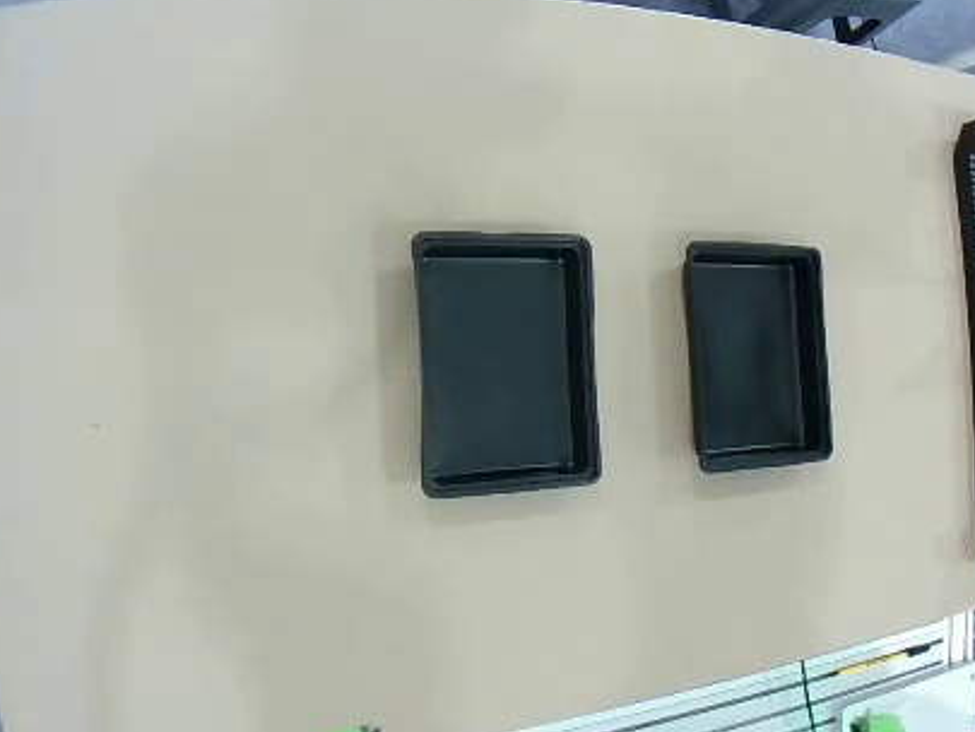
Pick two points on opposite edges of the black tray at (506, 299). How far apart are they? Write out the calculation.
Actual size ≈ 12.9 cm
Edges: (422, 366), (593, 359)
Size in pixels = √((593 − 422)² + (366 − 359)²) = 171 px
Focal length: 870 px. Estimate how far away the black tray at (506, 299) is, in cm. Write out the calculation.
Depth = focal length × actual size ÷ size in pixels = 870 × 12.9 ÷ 171 = 65.6 cm
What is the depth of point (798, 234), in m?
0.760
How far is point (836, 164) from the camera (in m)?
0.775
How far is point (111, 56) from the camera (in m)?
0.504
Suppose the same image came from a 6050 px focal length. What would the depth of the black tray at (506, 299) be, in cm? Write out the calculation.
Depth = focal length × actual size ÷ size in pixels = 6050 × 12.9 ÷ 171 = 456.4 cm
